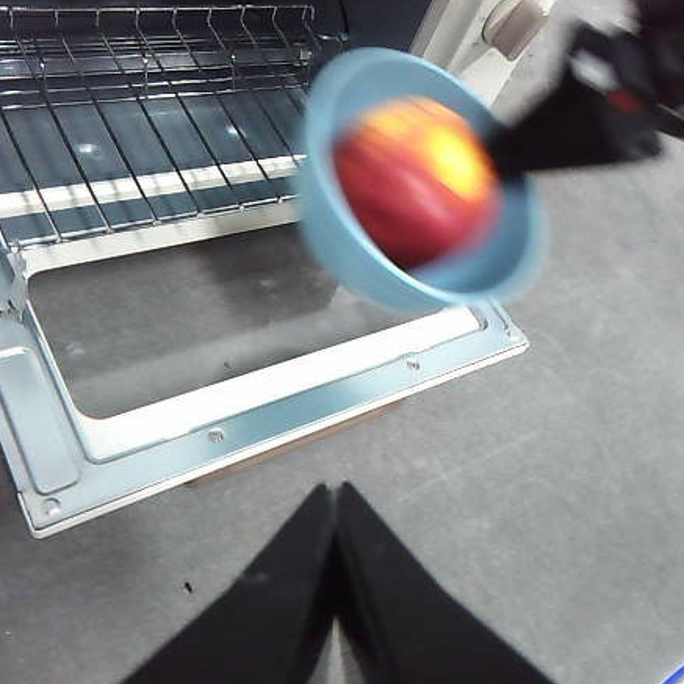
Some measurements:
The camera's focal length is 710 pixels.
To center the cream Toshiba oven on the tool axis, the gripper moves 16 cm left and 4 cm up.
In the wrist camera view, aligning the jaws with the blue bowl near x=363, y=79 takes a move of 1 cm right and 7 cm up.
